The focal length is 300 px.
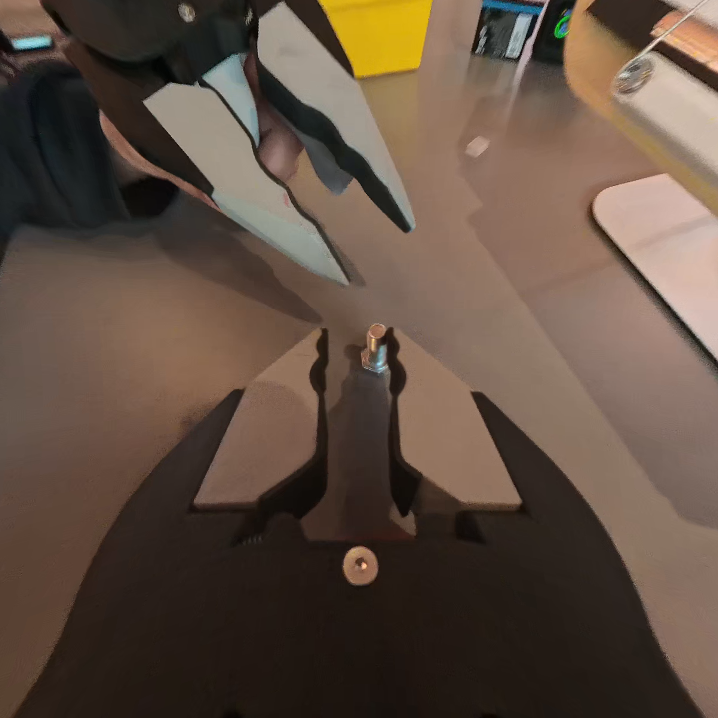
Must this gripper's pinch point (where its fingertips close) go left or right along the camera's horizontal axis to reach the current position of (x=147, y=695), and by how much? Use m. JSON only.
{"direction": "left", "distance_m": 0.026}

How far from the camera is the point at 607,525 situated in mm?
141

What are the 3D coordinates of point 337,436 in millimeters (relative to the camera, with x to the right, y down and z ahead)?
(-11, 41, 160)

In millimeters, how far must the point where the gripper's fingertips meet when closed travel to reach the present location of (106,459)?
148

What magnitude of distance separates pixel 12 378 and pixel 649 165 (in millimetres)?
469

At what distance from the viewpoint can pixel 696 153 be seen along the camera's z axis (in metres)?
0.112

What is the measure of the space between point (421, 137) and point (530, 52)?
175mm

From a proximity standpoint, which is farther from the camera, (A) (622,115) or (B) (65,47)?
(A) (622,115)

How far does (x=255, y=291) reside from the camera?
0.655ft

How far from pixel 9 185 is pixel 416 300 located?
282mm

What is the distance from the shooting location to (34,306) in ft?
0.652

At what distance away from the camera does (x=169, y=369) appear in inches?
7.01

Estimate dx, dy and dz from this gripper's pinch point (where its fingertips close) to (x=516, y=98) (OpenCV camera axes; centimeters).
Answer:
(14.7, -22.9, 12.8)

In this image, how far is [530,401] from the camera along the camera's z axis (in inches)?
6.52

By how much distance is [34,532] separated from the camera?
14.5cm

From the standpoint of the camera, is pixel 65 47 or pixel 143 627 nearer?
pixel 143 627

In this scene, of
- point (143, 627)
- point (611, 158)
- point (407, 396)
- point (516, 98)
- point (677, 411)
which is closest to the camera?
point (143, 627)

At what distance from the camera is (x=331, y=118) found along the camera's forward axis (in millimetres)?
125

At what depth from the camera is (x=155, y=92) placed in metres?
0.116

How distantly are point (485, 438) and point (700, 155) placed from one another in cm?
13.7

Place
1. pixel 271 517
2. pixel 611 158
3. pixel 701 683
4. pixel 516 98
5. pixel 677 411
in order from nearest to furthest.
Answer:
pixel 271 517 < pixel 701 683 < pixel 677 411 < pixel 611 158 < pixel 516 98

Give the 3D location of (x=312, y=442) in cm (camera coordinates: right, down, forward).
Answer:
(-1.2, 2.1, 7.7)

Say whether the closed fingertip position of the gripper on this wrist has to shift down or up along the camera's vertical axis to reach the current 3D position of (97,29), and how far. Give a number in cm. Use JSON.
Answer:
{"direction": "up", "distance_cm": 10.6}

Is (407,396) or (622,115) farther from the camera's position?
(622,115)

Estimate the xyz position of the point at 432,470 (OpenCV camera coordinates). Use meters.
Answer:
(0.017, 0.026, 0.070)

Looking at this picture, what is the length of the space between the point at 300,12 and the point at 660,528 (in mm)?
275

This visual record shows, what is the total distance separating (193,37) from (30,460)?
21.3 cm
